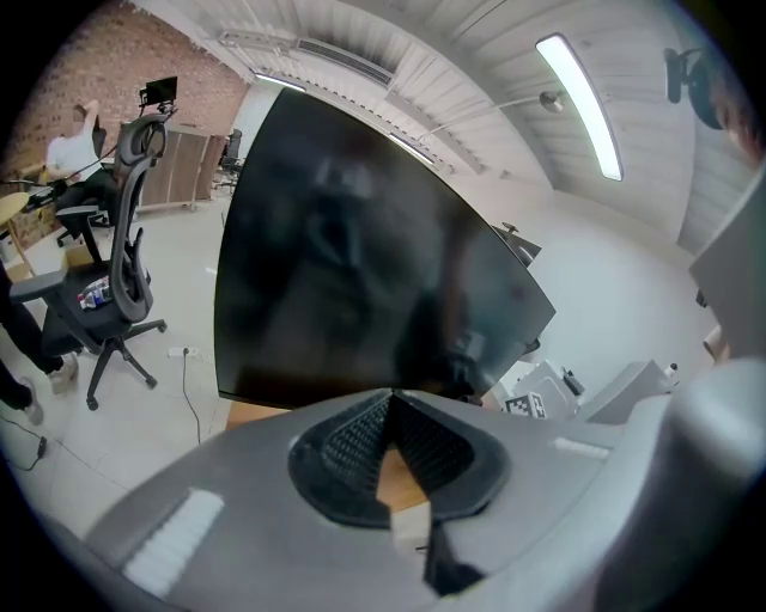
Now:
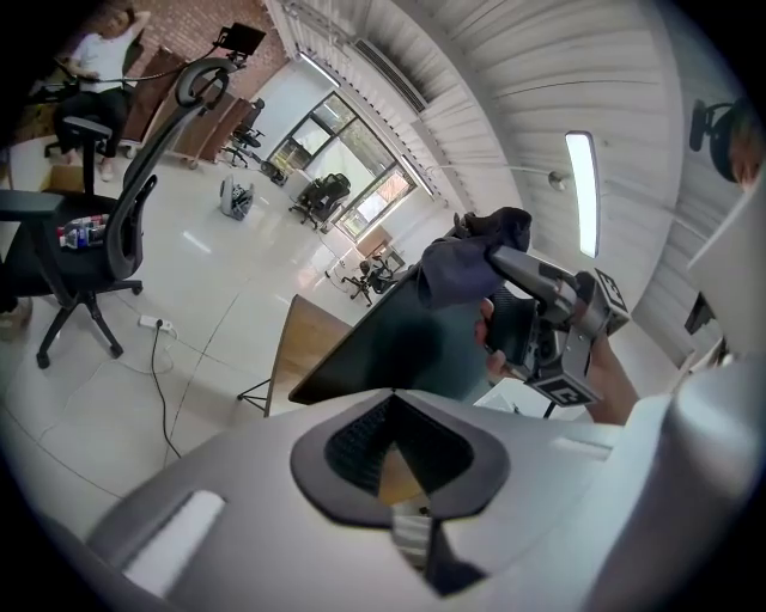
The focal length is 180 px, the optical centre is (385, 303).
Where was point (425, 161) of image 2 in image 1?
[415, 132]
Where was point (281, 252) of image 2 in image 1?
hidden
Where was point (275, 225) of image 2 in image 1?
hidden
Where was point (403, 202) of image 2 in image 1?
hidden
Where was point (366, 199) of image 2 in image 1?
hidden
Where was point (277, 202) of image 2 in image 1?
hidden
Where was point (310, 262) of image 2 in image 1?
hidden
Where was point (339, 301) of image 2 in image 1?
hidden
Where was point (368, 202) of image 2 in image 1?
hidden
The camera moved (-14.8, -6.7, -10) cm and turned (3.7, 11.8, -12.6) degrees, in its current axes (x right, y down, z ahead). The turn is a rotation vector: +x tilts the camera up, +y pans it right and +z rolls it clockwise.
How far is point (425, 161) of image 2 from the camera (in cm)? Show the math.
In image 1: (415, 132)
Lens distortion: too large to triangulate
Estimated depth ≈ 365.1 cm
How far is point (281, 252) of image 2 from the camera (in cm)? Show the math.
In image 1: hidden, so can't triangulate
Estimated depth ≈ 187.7 cm
